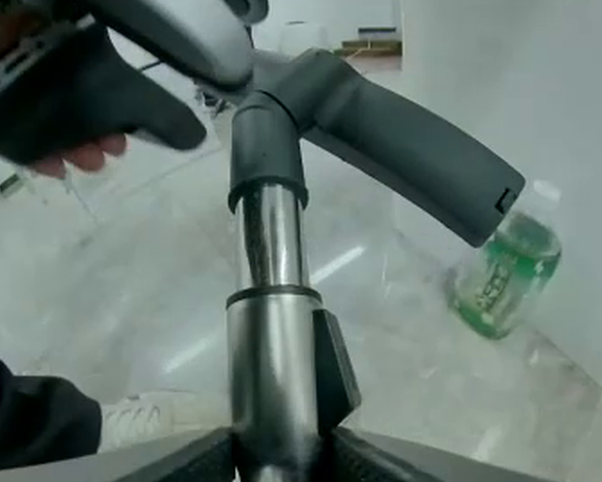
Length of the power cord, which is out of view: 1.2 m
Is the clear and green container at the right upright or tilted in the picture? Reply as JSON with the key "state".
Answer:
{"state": "tilted"}
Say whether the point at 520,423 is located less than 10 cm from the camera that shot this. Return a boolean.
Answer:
False
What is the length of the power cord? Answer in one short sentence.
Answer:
The power cord is 1.2 m long.
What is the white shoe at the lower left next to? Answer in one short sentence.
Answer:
The white shoe is next to a piece of black clothing.
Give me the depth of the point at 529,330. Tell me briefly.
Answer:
It's roughly 33.1 cm from the lens.
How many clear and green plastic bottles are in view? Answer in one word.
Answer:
One
